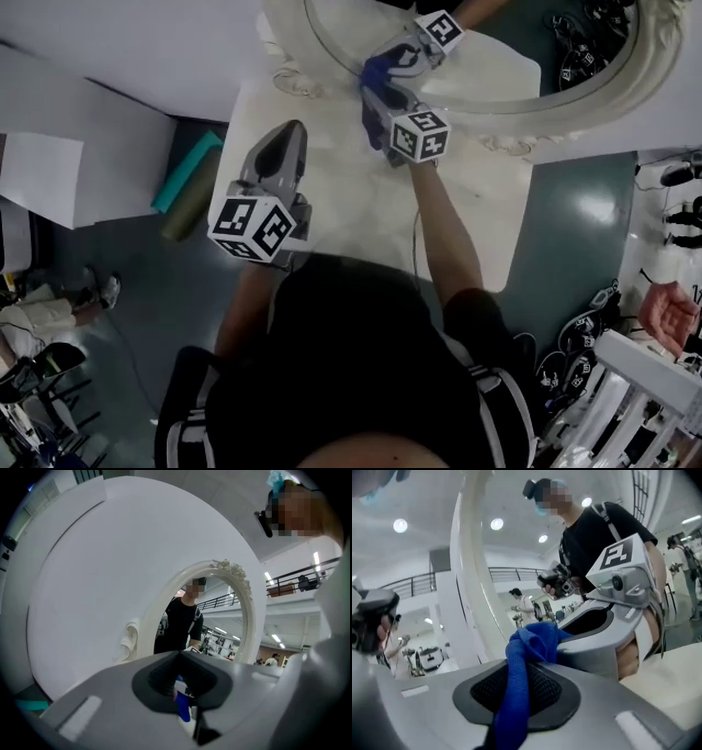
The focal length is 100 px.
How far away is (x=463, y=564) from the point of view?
0.201 meters

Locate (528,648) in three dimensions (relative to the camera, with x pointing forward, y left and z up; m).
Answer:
(0.103, -0.001, -0.043)

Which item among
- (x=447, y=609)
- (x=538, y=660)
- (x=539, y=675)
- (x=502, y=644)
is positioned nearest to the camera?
(x=539, y=675)

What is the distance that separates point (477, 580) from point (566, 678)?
246 millimetres

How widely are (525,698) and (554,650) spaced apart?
0.064 m

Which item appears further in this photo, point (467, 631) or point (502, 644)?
point (467, 631)

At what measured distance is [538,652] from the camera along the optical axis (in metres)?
0.109

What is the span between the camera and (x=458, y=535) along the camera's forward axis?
0.185 metres

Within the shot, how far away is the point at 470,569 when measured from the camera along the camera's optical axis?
207 mm

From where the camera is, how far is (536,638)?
0.110 m

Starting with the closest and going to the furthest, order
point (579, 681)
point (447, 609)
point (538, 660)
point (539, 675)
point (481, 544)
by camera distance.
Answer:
point (579, 681) → point (539, 675) → point (538, 660) → point (481, 544) → point (447, 609)

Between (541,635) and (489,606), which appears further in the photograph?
(489,606)

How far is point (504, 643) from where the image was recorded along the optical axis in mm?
170

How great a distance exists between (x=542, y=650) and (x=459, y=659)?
116.8 centimetres

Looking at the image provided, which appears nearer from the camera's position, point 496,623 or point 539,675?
point 539,675

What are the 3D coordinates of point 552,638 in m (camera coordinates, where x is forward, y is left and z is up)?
(0.118, -0.033, -0.036)

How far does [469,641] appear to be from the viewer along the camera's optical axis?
95.0 centimetres

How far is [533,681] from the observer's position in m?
0.079

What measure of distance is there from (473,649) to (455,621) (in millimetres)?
383

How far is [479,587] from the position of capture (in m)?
0.209

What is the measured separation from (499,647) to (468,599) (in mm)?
137

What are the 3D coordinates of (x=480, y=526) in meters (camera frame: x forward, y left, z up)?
(0.213, 0.134, 0.253)

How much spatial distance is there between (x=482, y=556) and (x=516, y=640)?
0.804 ft
